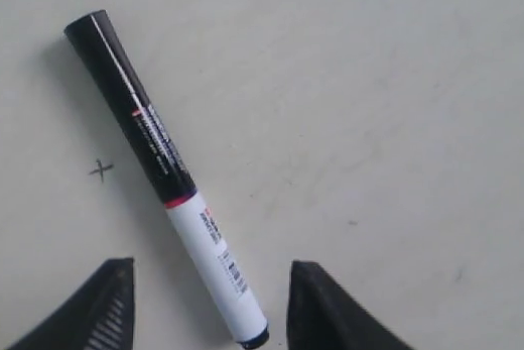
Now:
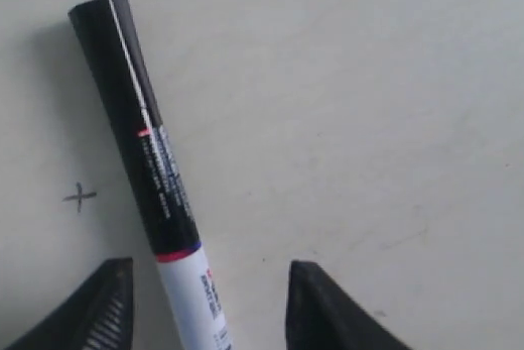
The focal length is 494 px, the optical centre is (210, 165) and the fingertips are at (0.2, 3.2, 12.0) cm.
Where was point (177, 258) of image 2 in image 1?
[180, 203]
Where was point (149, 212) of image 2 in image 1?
[153, 172]
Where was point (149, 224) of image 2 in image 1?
[154, 181]
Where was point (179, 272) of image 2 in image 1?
[183, 214]
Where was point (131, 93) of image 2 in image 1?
[121, 83]
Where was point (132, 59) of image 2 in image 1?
[117, 57]
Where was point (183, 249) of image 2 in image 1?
[184, 196]
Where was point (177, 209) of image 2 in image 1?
[173, 166]
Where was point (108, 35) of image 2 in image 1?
[96, 44]
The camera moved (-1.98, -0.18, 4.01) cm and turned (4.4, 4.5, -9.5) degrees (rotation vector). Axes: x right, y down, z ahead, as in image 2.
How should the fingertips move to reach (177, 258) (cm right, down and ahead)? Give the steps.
Match in image 1: (180, 203)
Lens distortion: small
Corrected for the turn = (180, 203) rotated by (-4.4, -4.5, 9.5) degrees = (131, 233)
Shift in x = 131 - 177 = -46 px
Pixels from centre = 131 - 210 = -79 px
Depth = (focal length · move right - pixels from centre · move ahead) / shift = (494 · (-1.98) - (-79) · 4.01) / (-46) = (-978.12 - (-316.79)) / (-46) = -661.33 / (-46) = 14.4 cm
Right of the camera = (x - centre x) · depth / focal length = (177 - 210) · 14.4 / 494 = -1.0 cm
Down from the camera = (y - centre y) · depth / focal length = (258 - 165) · 14.4 / 494 = 2.7 cm
Offset = (right, down, depth) - fingertips = (-1.0, 2.7, 14.4) - (0.2, 3.2, 12.0) = (-1.2, -0.5, 2.4) cm
Is that point where the fingertips would close? no
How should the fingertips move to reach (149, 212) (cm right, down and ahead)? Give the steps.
Match in image 1: (153, 172)
Lens distortion: small
Corrected for the turn = (153, 172) rotated by (-4.4, -4.5, 9.5) degrees = (110, 197)
Shift in x = 110 - 149 = -39 px
Pixels from centre = 110 - 210 = -100 px
Depth = (focal length · move right - pixels from centre · move ahead) / shift = (494 · (-1.98) - (-100) · 4.01) / (-39) = (-978.12 - (-401)) / (-39) = -577.12 / (-39) = 14.8 cm
Right of the camera = (x - centre x) · depth / focal length = (149 - 210) · 14.8 / 494 = -1.8 cm
Down from the camera = (y - centre y) · depth / focal length = (212 - 165) · 14.8 / 494 = 1.4 cm
Offset = (right, down, depth) - fingertips = (-1.8, 1.4, 14.8) - (0.2, 3.2, 12.0) = (-2.0, -1.8, 2.8) cm
Is that point where the fingertips would close? no
